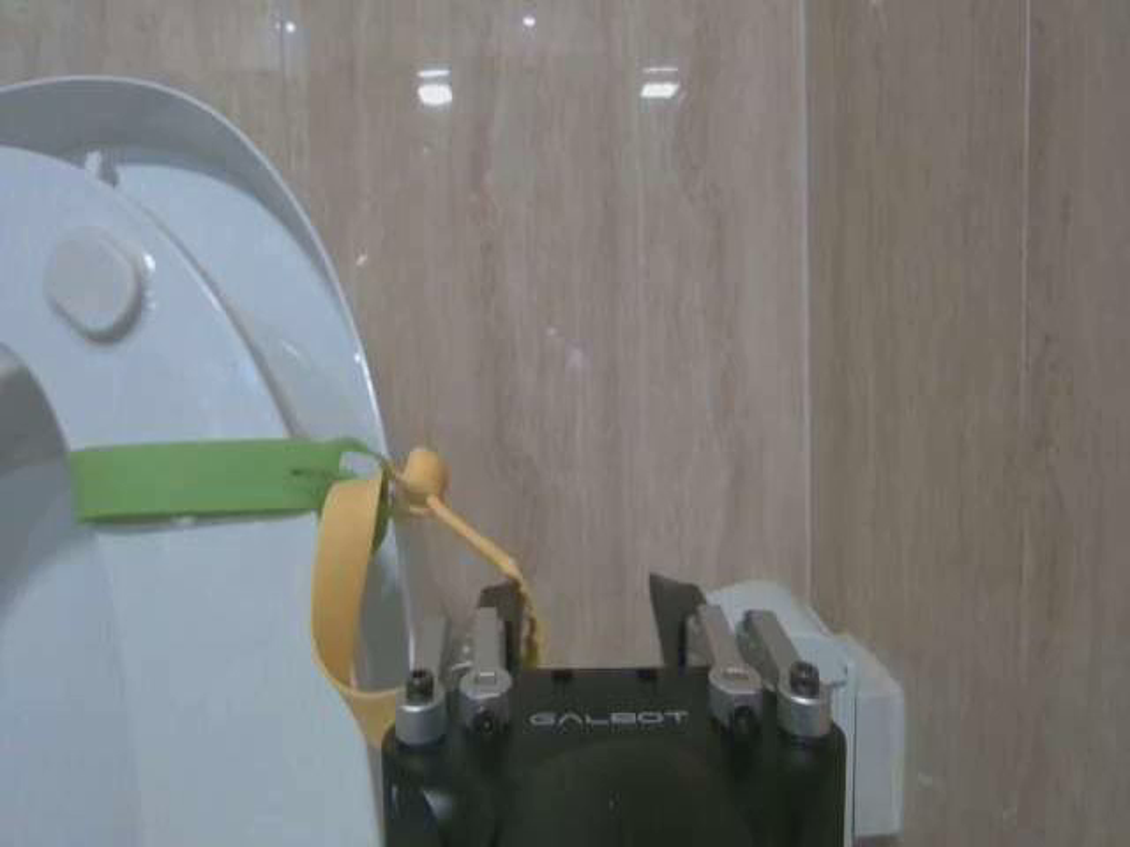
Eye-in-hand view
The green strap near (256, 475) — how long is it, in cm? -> Around 9.9 centimetres
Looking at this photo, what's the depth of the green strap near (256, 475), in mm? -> Around 206 millimetres
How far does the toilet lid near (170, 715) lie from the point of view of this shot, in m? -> Around 0.197 metres
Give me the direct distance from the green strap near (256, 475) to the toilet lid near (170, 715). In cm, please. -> Around 6.8 centimetres
